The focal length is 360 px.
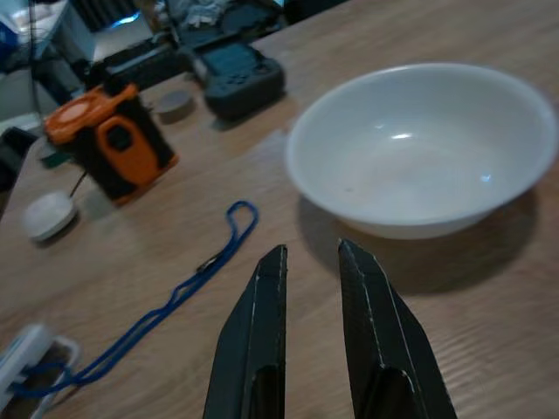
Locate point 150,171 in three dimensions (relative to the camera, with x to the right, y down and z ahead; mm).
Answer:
(-130, -32, 349)

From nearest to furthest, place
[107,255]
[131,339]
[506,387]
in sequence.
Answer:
[506,387]
[131,339]
[107,255]

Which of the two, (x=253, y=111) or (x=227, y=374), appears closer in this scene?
(x=227, y=374)

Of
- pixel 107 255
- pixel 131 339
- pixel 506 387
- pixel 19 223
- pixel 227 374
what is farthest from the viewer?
pixel 19 223

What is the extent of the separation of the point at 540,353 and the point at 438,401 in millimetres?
148

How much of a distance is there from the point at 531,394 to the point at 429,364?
135 millimetres

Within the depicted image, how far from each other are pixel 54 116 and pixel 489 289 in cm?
36.1

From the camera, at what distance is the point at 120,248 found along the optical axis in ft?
1.005

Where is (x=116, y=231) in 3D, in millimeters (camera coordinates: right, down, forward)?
(-152, 25, 324)

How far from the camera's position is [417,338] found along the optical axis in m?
0.070

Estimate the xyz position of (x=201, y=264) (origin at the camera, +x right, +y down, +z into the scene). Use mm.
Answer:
(-62, 45, 265)

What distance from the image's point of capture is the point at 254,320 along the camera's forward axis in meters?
0.073

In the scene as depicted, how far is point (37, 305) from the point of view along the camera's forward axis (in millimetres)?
286

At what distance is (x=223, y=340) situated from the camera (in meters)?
0.071

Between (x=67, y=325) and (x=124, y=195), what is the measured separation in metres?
0.130

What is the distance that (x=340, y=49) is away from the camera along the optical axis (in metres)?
0.442

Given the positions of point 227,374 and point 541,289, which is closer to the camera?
point 227,374

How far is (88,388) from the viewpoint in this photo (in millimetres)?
221

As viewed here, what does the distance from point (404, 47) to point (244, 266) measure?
0.313 metres

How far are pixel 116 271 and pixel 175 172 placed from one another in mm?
116

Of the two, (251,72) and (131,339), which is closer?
(131,339)

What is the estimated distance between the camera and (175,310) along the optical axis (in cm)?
24.3

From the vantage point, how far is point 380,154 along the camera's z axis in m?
0.282
